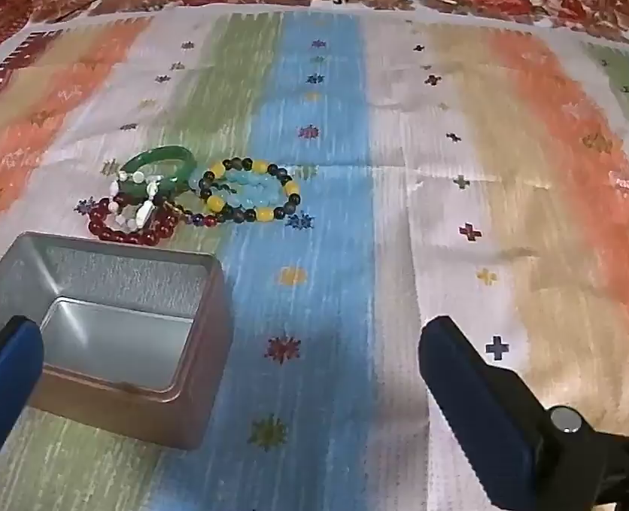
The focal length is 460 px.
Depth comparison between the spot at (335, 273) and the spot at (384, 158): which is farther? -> spot at (384, 158)
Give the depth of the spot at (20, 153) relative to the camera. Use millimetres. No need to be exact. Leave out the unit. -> 427
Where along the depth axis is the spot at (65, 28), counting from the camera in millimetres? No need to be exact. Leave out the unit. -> 684
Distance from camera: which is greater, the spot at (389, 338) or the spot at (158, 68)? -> spot at (158, 68)
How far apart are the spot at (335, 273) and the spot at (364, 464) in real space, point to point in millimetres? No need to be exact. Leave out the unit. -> 143
